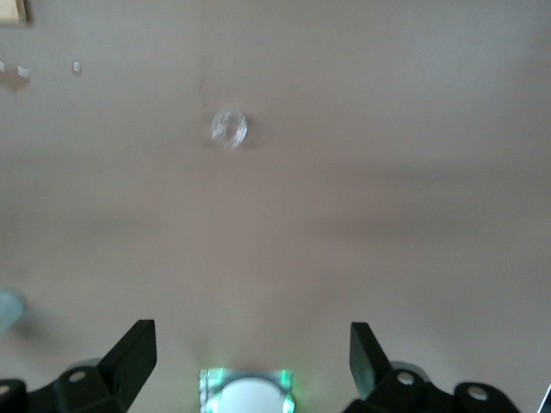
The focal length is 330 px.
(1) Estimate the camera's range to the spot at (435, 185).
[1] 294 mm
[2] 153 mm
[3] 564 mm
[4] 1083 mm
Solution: [3]
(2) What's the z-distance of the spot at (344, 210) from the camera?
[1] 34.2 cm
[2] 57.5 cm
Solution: [2]
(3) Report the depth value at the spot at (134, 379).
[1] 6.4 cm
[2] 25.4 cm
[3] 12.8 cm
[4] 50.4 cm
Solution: [3]
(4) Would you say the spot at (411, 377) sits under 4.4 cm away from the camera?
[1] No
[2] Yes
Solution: [1]
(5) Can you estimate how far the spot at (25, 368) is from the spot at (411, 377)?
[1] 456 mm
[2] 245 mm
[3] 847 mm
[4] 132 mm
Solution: [3]
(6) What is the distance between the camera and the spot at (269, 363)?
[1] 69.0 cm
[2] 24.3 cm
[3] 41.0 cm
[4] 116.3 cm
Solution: [1]
